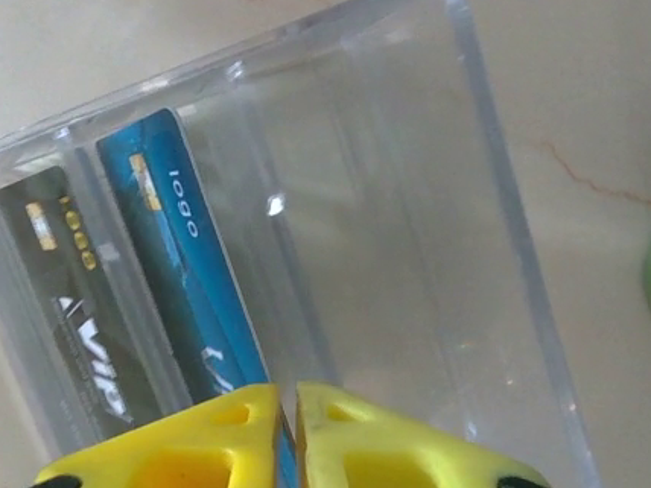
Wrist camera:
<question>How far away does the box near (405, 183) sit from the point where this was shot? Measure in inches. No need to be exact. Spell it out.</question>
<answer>six inches</answer>
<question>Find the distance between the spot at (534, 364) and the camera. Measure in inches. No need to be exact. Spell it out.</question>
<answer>six inches</answer>
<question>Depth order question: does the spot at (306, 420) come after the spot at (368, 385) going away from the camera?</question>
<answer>no</answer>
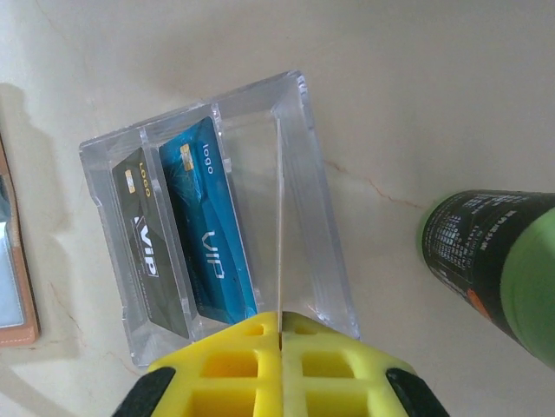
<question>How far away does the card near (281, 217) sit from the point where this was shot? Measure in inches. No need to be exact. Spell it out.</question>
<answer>seven inches</answer>
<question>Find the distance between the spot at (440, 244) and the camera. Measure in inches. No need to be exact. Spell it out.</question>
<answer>six inches</answer>
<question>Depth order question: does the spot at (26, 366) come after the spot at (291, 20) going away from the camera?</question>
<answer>yes</answer>
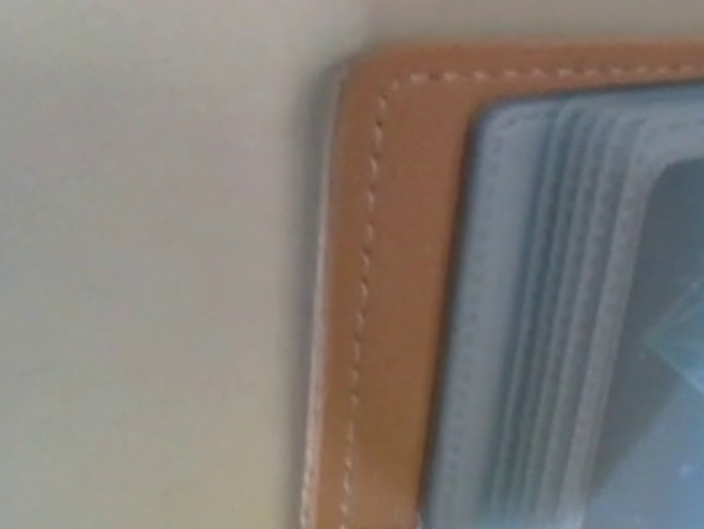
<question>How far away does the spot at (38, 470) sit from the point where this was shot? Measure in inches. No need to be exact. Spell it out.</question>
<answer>three inches</answer>
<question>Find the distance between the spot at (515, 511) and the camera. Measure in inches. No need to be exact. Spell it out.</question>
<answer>four inches</answer>
